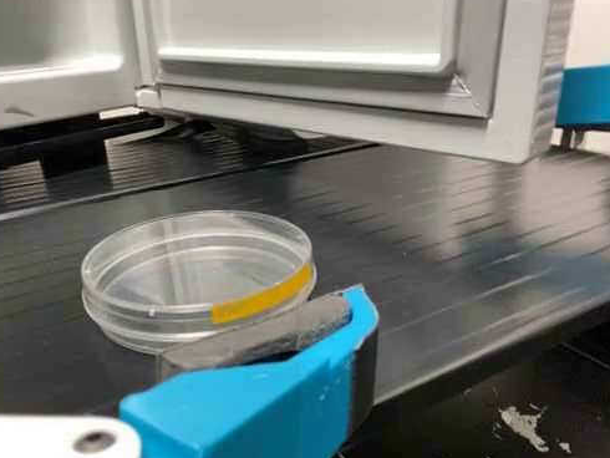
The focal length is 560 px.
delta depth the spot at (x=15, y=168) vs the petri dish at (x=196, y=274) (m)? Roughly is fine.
0.22 m

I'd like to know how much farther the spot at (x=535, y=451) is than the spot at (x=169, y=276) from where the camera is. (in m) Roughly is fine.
0.11 m

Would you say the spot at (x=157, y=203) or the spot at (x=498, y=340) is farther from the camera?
The spot at (x=157, y=203)

